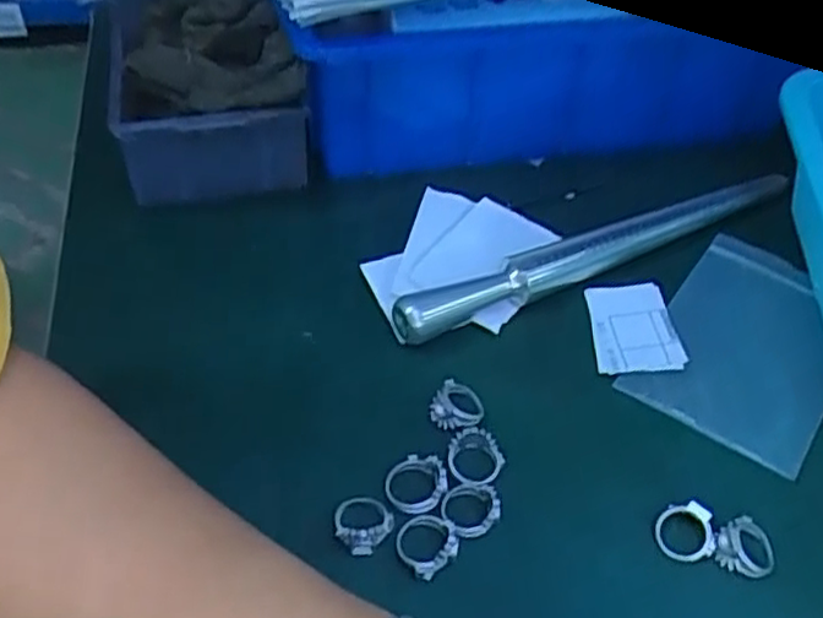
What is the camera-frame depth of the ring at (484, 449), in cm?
32.4
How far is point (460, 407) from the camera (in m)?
0.336
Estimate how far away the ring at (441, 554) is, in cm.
29.9
